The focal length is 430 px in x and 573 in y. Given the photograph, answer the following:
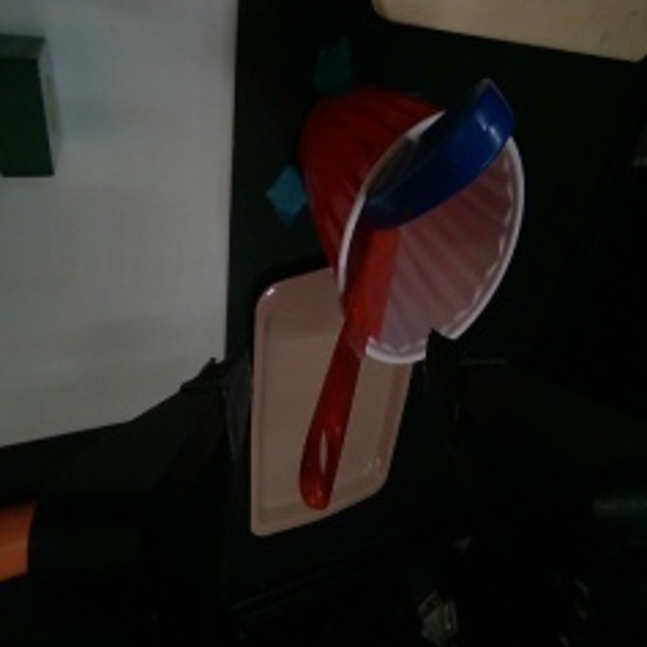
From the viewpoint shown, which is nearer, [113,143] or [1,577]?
[113,143]

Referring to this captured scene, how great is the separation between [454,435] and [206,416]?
7.2cm

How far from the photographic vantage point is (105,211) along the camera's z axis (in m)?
0.250

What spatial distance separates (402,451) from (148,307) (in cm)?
30.8

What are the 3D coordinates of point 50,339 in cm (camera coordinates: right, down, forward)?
(-17.4, 0.8, 26.9)

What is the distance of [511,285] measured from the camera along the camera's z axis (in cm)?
43.3

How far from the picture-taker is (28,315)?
0.258m

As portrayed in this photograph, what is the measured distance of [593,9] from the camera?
195 millimetres

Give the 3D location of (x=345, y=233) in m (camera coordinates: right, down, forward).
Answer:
(0.010, -0.029, 0.187)

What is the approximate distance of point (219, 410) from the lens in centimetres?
11.1

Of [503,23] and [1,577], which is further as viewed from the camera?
[1,577]

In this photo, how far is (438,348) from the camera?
13.5 centimetres

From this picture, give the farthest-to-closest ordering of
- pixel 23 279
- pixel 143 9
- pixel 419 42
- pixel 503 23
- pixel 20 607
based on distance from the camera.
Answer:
pixel 20 607 > pixel 419 42 > pixel 23 279 > pixel 143 9 > pixel 503 23

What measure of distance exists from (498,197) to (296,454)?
263mm

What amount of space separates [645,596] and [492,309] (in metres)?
0.392

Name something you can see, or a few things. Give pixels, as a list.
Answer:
- red knife (345, 348)

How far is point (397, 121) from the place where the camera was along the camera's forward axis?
7.76 inches

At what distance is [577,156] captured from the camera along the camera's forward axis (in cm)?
39.2
